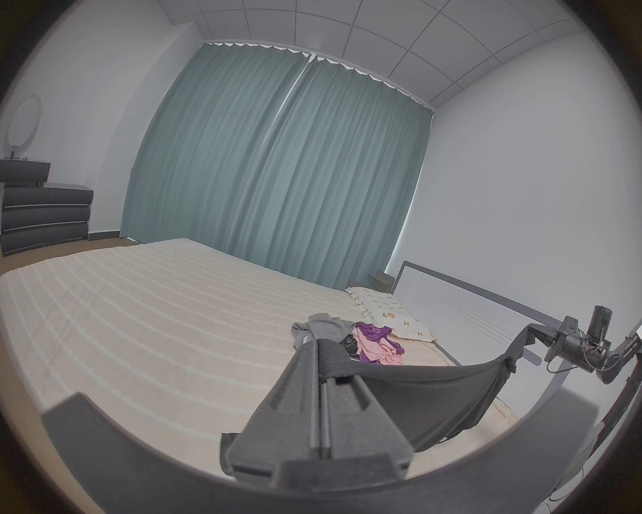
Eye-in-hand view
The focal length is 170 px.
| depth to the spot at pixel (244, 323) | 0.6 metres. |
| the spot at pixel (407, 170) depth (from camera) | 1.7 metres. |
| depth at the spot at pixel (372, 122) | 1.6 metres. |
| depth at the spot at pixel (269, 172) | 1.5 metres. |
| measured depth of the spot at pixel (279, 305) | 0.9 metres. |
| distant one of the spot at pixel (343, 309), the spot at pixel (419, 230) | The spot at pixel (419, 230). |
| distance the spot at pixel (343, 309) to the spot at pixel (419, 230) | 1.1 metres. |
